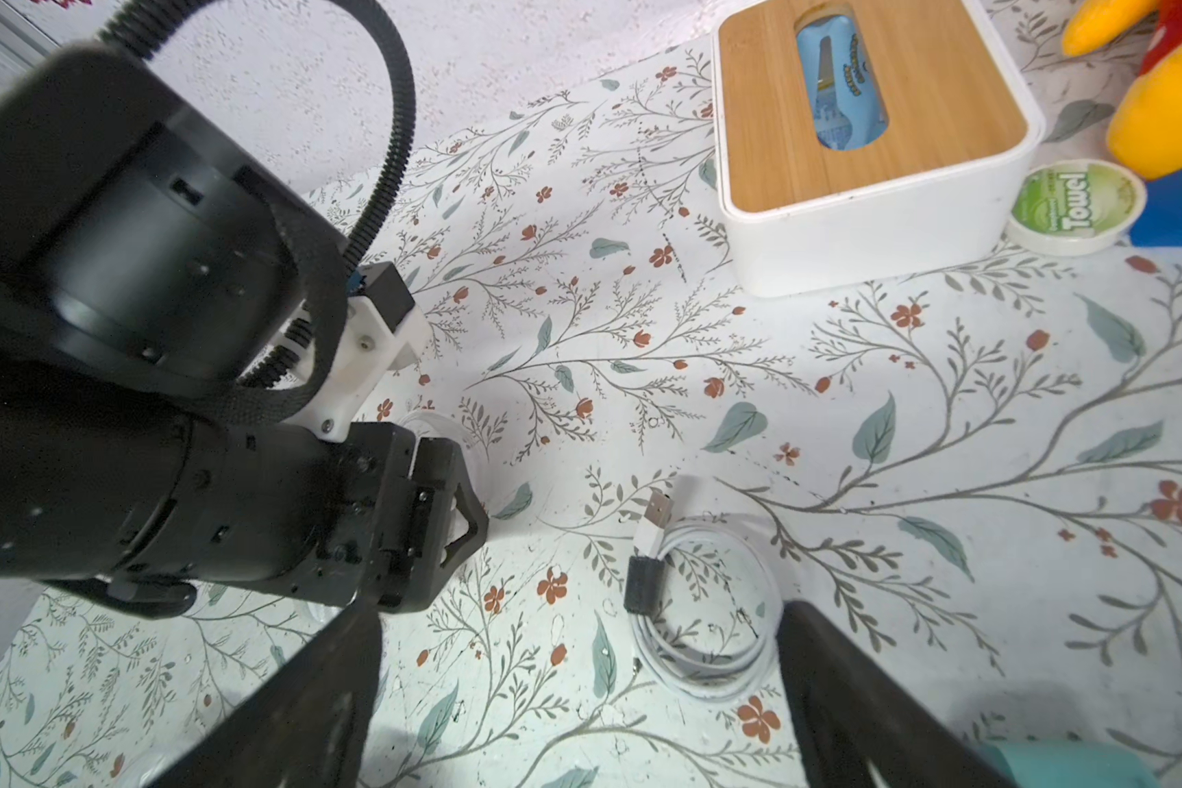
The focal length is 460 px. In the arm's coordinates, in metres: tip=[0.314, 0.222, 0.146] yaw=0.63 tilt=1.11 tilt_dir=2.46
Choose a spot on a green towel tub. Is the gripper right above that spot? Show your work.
Green towel tub: pixel (1075, 204)
Spot straight below the gripper: (723, 666)
Offset right in the image ≈ 0.185 m
Offset up in the image ≈ 0.166 m
Image right, in the arm's axes = (cos(yaw), sin(yaw)) = (cos(0.63), sin(0.63)) = (0.808, 0.589)
Image up, in the arm's axes = (-sin(yaw), cos(yaw)) = (-0.589, 0.808)
Move = offset right × image right + offset up × image up = 0.185 × (0.808, 0.589) + 0.166 × (-0.589, 0.808) = (0.052, 0.243) m
Goal = tip + move = (0.314, 0.222) + (0.052, 0.243) = (0.366, 0.465) m
Length of the move = √(0.052² + 0.243²) = 0.249 m
Lined up (within 0.02 m)? 0.249 ≥ 0.02, so no
